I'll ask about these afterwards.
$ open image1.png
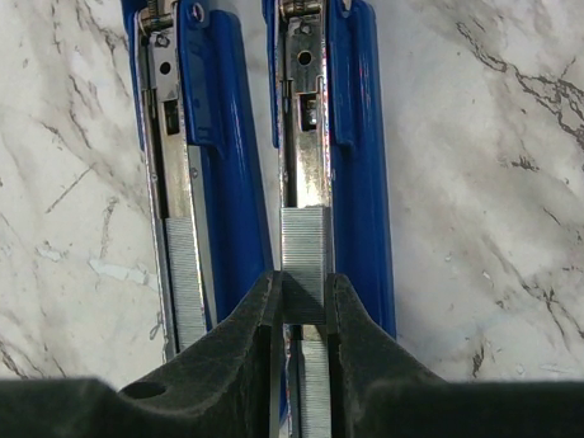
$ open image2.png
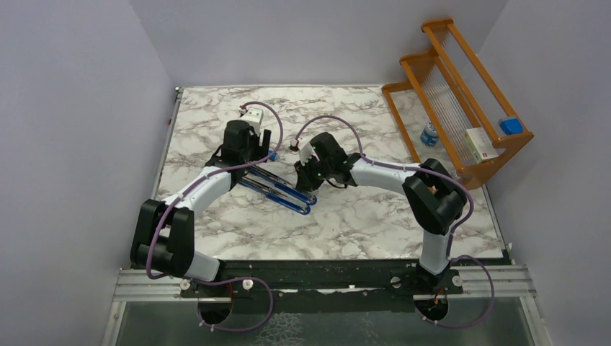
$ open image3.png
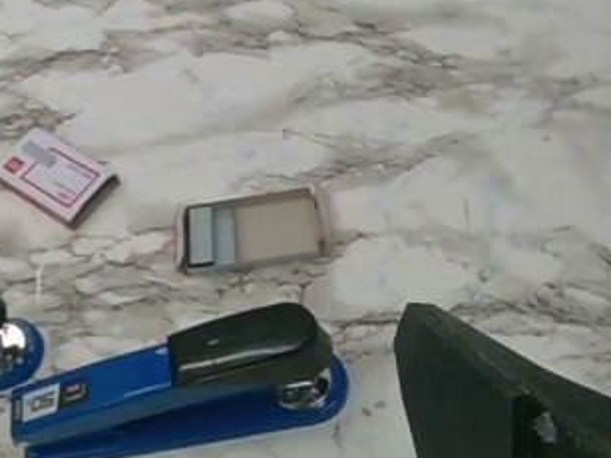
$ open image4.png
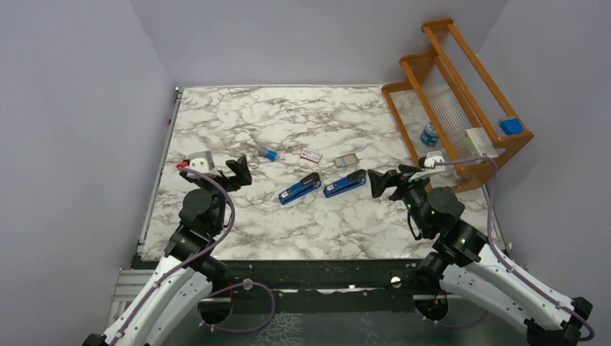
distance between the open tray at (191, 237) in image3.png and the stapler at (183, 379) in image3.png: 10.9 cm
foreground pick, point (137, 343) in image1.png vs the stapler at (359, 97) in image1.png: the stapler at (359, 97) in image1.png
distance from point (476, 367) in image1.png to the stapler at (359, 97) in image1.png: 9.3 cm
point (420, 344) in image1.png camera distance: 18.0 cm
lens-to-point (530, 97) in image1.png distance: 16.2 cm
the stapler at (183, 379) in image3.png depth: 35.4 cm
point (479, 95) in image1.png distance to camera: 16.7 cm
